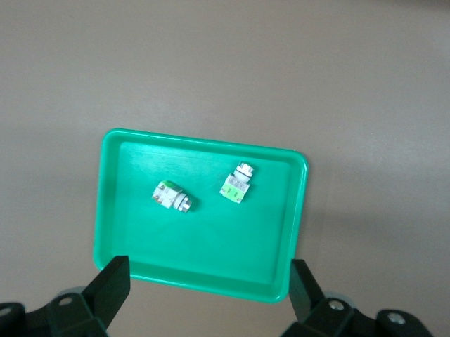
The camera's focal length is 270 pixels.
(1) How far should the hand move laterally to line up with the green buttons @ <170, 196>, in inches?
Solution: Roughly 3.2 in to the left.
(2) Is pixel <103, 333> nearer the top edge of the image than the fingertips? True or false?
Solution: False.
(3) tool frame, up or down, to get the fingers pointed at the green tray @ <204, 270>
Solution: It's down in the gripper's frame.
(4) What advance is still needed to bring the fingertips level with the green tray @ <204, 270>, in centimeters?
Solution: 30.4 cm more.
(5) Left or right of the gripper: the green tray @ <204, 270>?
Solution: Left, judging by the image.
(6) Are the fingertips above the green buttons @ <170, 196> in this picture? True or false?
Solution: False.
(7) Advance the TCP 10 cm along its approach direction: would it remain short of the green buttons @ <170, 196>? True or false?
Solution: True
